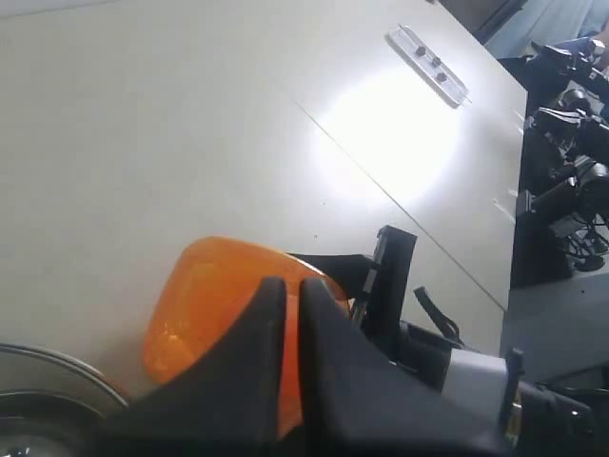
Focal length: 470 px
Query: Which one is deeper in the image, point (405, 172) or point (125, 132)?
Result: point (405, 172)
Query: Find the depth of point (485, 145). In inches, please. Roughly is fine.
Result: 43 inches
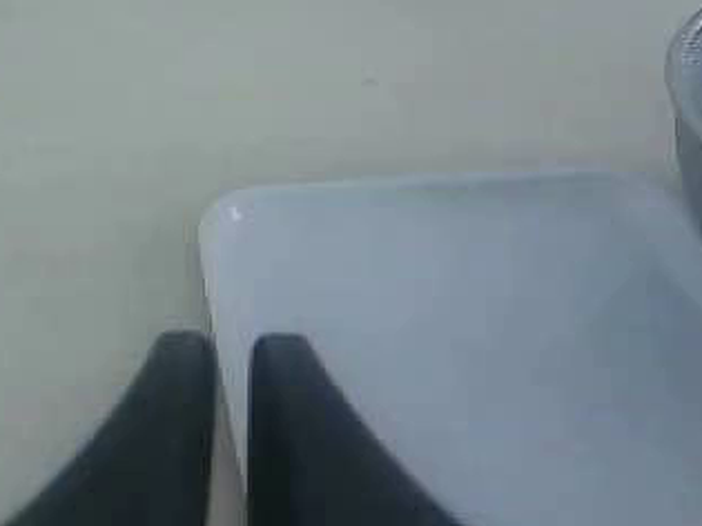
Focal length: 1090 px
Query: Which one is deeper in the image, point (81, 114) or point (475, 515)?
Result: point (81, 114)
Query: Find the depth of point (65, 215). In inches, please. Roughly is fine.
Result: 17 inches
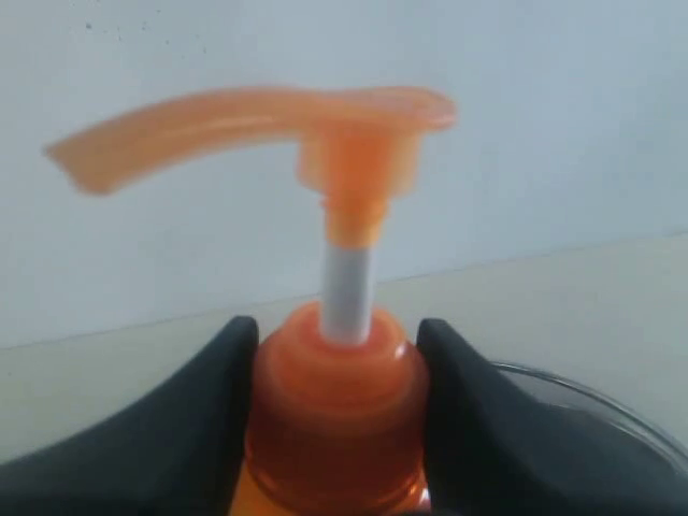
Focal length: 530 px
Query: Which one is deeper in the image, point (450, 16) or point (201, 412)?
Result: point (450, 16)
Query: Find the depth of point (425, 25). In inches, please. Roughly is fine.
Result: 20 inches
